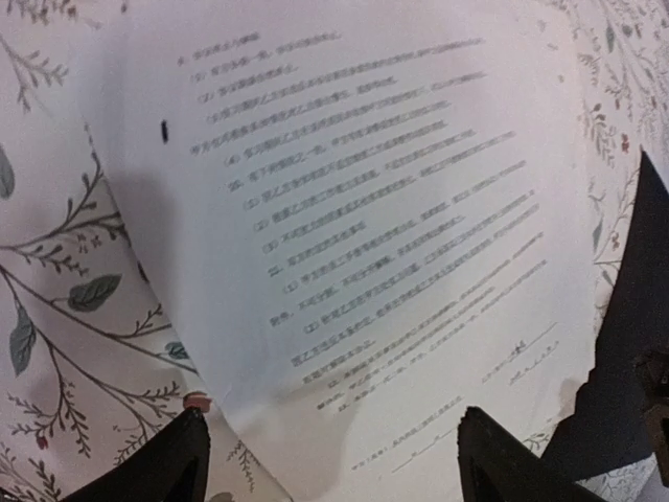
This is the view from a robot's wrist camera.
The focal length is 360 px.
- What is the true 3D distance from the surface at (x=115, y=32) to the surface at (x=339, y=198)?
[1] 10.8 centimeters [2] 2.4 centimeters [3] 23.0 centimeters [4] 5.1 centimeters
- [1] 10.8 centimeters
- Checking: how far is the files at (x=366, y=230) from the surface at (x=187, y=237)?
[1] 14.0 centimeters [2] 29.3 centimeters [3] 3.2 centimeters [4] 6.7 centimeters
- [4] 6.7 centimeters
- The surface at (x=545, y=251) or the surface at (x=115, y=32): which one is nearer the camera?
[1] the surface at (x=115, y=32) [2] the surface at (x=545, y=251)
- [1] the surface at (x=115, y=32)
- Are the camera and the files at (x=366, y=230) separated by more than 10 centimeters?
[1] No [2] Yes
- [2] Yes
